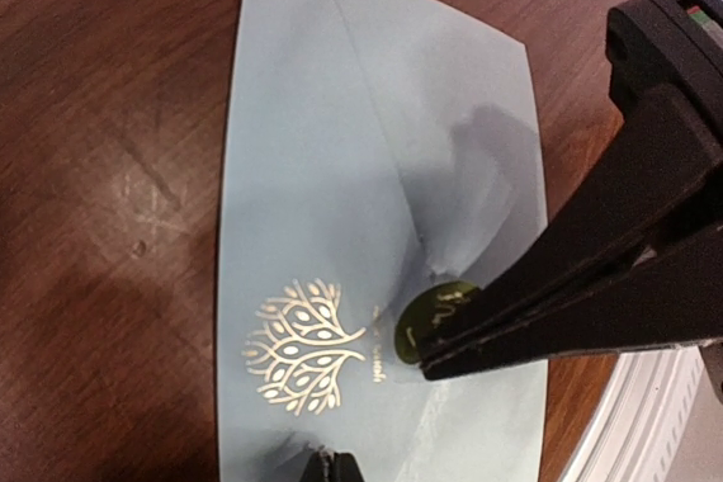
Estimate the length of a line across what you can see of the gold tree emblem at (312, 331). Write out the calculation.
True span ≈ 3.2 cm
Edges: (273, 403), (338, 286)
Span in the image = √((338 − 273)² + (403 − 286)²) = 134 px
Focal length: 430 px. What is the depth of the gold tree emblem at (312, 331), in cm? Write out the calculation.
Distance from the camera = focal length × true span ÷ span in the image = 430 × 3.2 ÷ 134 = 10.3 cm
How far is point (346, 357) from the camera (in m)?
0.102
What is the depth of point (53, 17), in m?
0.077
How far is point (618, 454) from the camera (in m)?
0.161
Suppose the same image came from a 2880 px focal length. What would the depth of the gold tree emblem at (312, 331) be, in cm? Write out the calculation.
Distance from the camera = focal length × true span ÷ span in the image = 2880 × 3.2 ÷ 134 = 68.8 cm
